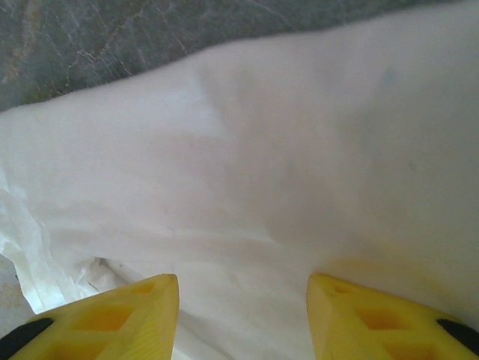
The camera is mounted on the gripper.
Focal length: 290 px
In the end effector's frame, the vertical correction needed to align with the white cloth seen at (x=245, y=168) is 3.5cm up.
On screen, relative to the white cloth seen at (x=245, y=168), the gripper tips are lower.
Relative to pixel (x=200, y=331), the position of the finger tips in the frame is higher.
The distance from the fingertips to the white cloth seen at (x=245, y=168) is 3.8cm.
